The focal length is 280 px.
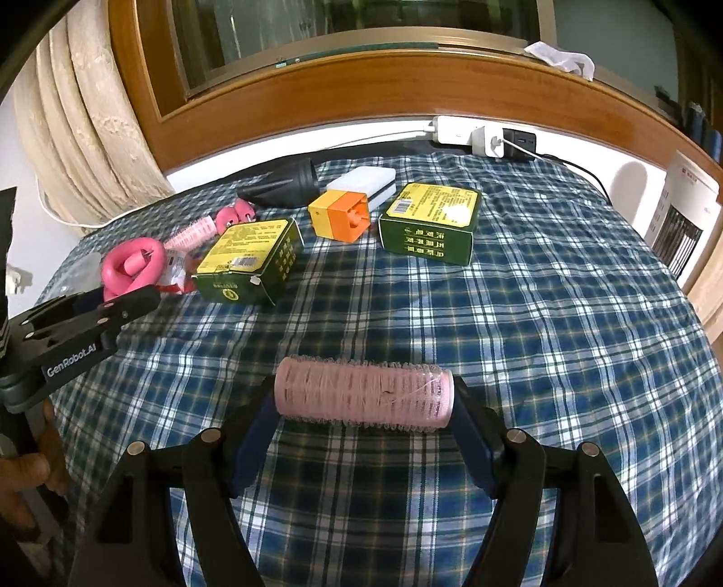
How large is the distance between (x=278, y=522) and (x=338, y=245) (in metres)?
0.201

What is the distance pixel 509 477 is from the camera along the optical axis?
57 mm

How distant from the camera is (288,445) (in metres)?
0.123

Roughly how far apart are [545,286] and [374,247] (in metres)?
0.135

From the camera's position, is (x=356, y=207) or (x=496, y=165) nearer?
(x=356, y=207)

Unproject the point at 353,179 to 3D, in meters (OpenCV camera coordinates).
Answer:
(-0.010, -0.123, 0.252)

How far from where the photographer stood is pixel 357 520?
96 millimetres

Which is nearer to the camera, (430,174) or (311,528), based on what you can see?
(311,528)

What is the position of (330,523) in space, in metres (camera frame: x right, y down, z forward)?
(-0.015, 0.097, 0.096)

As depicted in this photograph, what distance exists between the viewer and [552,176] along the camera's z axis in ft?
0.972

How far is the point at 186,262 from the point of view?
0.192 m

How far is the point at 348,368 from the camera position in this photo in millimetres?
111

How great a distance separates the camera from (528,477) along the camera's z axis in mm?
53

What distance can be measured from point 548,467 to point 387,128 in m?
0.457

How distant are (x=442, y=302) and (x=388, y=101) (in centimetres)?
35.1

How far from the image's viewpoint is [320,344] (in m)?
0.162

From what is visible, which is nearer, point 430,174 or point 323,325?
point 323,325

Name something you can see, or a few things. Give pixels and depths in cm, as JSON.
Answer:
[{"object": "black nozzle", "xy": [289, 183], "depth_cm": 25.2}, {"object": "power strip", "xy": [479, 133], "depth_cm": 30.9}, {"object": "plaid table", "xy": [542, 316], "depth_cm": 15.2}, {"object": "knotted curler", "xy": [131, 267], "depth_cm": 15.0}, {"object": "white box", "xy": [362, 181], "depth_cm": 24.7}, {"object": "yellow-orange box", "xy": [344, 217], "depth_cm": 21.1}]
